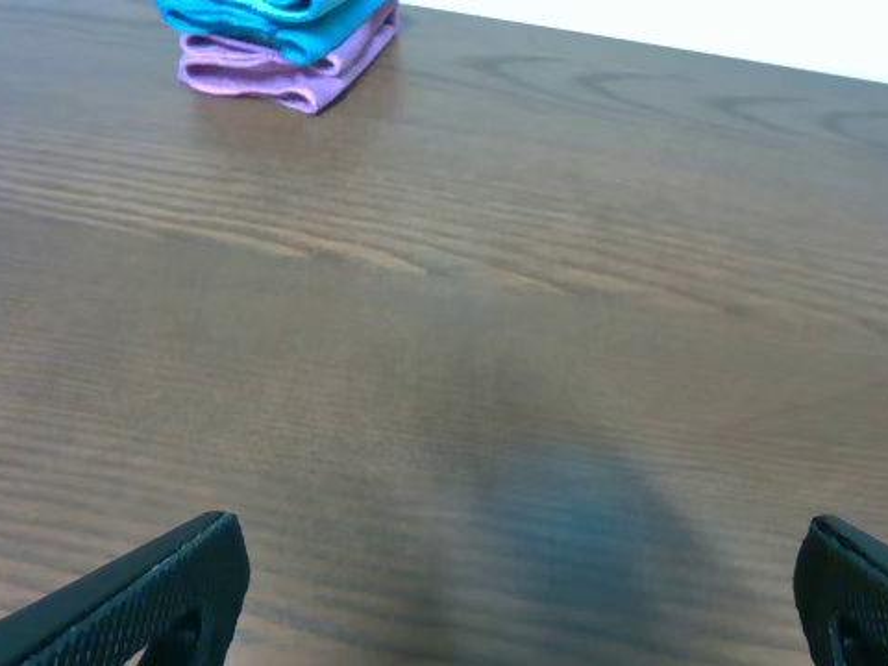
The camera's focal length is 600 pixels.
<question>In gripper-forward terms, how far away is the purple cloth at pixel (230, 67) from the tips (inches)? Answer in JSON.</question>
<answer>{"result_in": 14.1}</answer>
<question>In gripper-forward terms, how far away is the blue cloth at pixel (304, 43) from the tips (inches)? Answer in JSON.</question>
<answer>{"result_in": 13.6}</answer>
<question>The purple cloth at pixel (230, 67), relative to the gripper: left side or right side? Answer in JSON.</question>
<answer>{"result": "left"}</answer>
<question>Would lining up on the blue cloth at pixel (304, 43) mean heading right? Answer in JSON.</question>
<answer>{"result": false}</answer>
